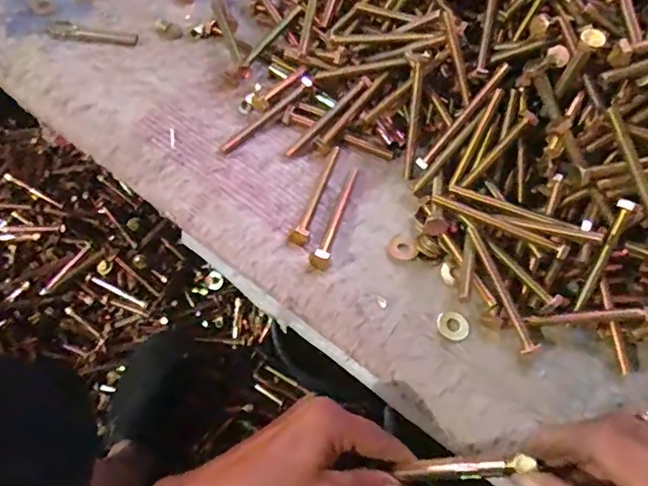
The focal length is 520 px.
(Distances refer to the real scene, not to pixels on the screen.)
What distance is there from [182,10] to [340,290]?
14.02 inches

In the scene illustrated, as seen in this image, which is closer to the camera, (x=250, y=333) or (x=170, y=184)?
(x=170, y=184)

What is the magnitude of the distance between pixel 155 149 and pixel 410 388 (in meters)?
0.293

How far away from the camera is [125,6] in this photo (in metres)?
0.536

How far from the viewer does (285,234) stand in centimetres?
41.7

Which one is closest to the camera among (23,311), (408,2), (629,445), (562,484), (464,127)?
(629,445)

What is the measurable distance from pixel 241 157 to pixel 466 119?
7.63 inches

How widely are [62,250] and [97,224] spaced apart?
64mm

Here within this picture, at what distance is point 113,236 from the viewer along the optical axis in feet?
2.664

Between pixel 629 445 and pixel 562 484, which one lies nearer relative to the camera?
pixel 629 445

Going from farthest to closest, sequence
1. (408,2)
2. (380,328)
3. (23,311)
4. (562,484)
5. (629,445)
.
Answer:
(23,311)
(408,2)
(380,328)
(562,484)
(629,445)

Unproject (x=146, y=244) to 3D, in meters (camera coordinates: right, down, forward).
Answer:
(-0.281, 0.002, 0.822)

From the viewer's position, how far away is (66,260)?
78.7 centimetres

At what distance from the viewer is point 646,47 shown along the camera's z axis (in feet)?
1.142

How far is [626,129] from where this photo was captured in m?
0.365

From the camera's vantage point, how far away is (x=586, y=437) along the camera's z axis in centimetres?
24.8

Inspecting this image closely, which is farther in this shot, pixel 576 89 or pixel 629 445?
pixel 576 89

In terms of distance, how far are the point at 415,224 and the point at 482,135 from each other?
0.299ft

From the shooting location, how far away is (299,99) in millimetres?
483

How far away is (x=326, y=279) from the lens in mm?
395

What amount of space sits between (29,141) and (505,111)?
820 millimetres

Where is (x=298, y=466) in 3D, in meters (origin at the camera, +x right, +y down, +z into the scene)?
(-0.014, 0.123, 0.285)

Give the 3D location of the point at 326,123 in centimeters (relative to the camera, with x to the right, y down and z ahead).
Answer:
(0.2, -10.8, 46.8)
